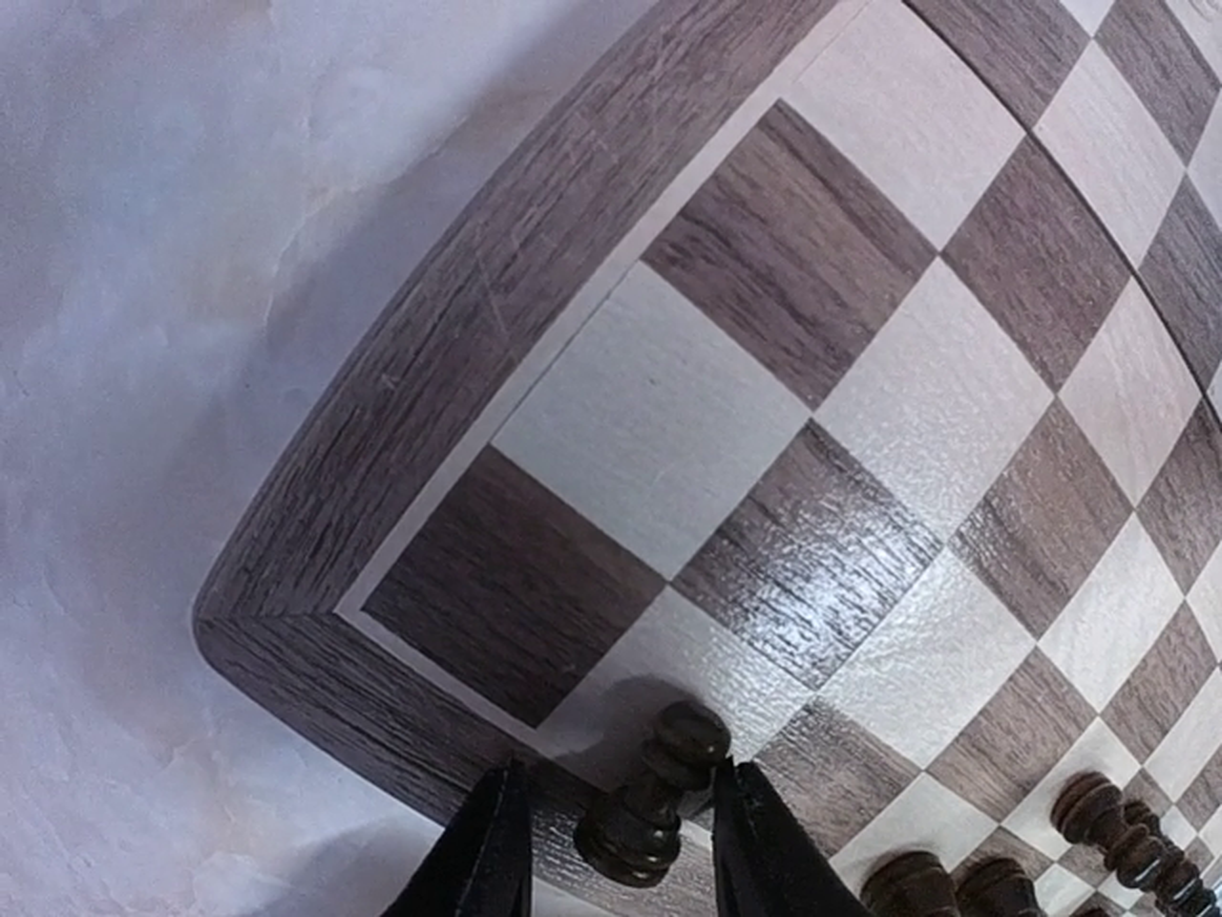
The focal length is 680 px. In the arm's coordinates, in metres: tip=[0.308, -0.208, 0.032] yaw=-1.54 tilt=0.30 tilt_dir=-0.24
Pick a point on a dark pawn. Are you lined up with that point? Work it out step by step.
Dark pawn: pixel (625, 839)
Where the gripper would land: (621, 793)
Offset right in the image ≈ 0.000 m
Offset up in the image ≈ -0.005 m
Image right, in the arm's axes = (cos(yaw), sin(yaw)) = (cos(-1.54), sin(-1.54)) = (0.031, -1.000)
Image up, in the arm's axes = (-sin(yaw), cos(yaw)) = (1.000, 0.031)
Move = offset right × image right + offset up × image up = 0.000 × (0.031, -1.000) + (-0.005) × (1.000, 0.031) = (-0.005, 0.000) m
Goal = tip + move = (0.308, -0.208) + (-0.005, 0.000) = (0.303, -0.208) m
Distance to move = √((-0.005)² + 0.000²) = 0.005 m
Lined up (within 0.02 m)? 0.005 < 0.02, so yes
